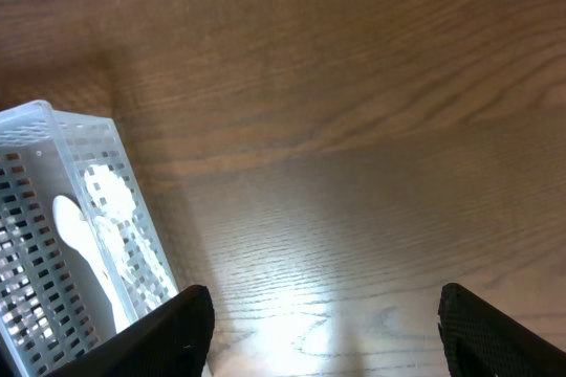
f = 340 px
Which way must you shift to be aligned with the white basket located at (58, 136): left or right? left
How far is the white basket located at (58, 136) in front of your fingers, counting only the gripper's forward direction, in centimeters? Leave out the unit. 18.0
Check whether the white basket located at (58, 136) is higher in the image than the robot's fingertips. yes
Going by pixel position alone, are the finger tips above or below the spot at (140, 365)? above
